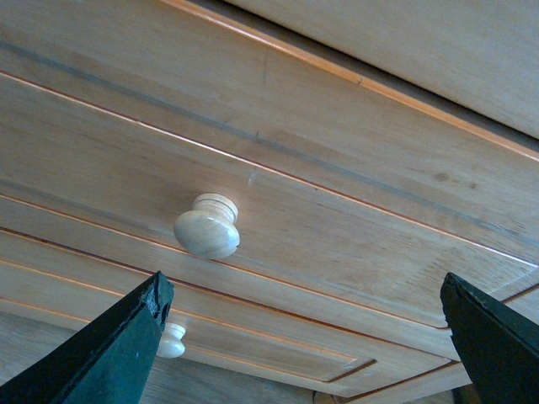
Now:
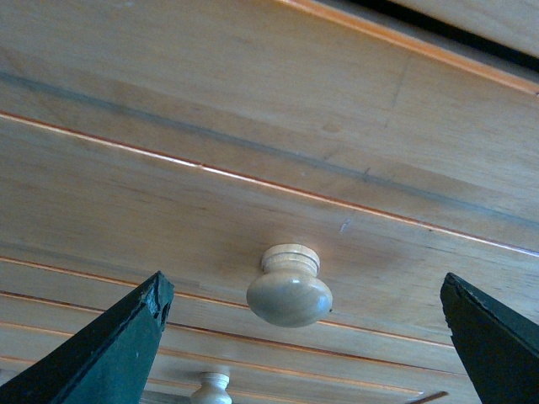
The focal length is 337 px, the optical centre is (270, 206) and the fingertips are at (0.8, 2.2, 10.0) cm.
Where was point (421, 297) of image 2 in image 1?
[325, 252]
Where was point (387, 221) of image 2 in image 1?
[282, 178]
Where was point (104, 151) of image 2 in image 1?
[69, 105]
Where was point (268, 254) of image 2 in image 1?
[195, 200]
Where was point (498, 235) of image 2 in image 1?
[371, 197]
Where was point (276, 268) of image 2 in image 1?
[197, 209]
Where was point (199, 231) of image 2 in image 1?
[143, 177]
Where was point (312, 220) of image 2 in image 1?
[226, 173]
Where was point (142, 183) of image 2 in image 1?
[98, 133]
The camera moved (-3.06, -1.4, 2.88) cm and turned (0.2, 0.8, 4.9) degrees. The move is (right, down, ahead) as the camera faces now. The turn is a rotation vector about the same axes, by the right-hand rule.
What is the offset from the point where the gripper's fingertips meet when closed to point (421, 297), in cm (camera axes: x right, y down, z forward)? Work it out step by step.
In image 1: (325, 252)
Lens distortion: small
Without the rotation = (325, 252) rotated by (-0.2, -0.8, -4.9) degrees = (324, 248)
Shift in x = 324 − 421 = -97 px
Pixels from centre = 324 − 270 = 54 px
Depth = (focal length × move right − pixels from centre × move ahead) / shift = (337 × (-3.06) − 54 × 2.88) / (-97) = (-1031.22 − 155.52) / (-97) = -1186.74 / (-97) = 12.2 cm
Right of the camera = (x − centre x) × depth / focal length = (421 − 270) × 12.2 / 337 = 5.5 cm
Down from the camera = (y − centre y) × depth / focal length = (297 − 206) × 12.2 / 337 = 3.3 cm
From the fingertips = (right, down, depth) − fingertips = (5.5, 3.3, 12.2) − (0.8, 2.2, 10.0) = (4.7, 1.1, 2.2) cm
Between the fingers? no
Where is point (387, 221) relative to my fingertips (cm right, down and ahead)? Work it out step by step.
In image 1: (282, 178)
Lens distortion: small
Without the rotation = (282, 178) rotated by (-0.2, -0.8, -4.9) degrees = (275, 178)
Shift in x = 275 − 387 = -112 px
Pixels from centre = 275 − 270 = 5 px
Depth = (focal length × move right − pixels from centre × move ahead) / shift = (337 × (-3.06) − 5 × 2.88) / (-112) = (-1031.22 − 14.4) / (-112) = -1045.62 / (-112) = 9.3 cm
Right of the camera = (x − centre x) × depth / focal length = (387 − 270) × 9.3 / 337 = 3.2 cm
Down from the camera = (y − centre y) × depth / focal length = (221 − 206) × 9.3 / 337 = 0.4 cm
From the fingertips = (right, down, depth) − fingertips = (3.2, 0.4, 9.3) − (0.8, 2.2, 10.0) = (2.4, -1.8, -0.7) cm
Between the fingers? no
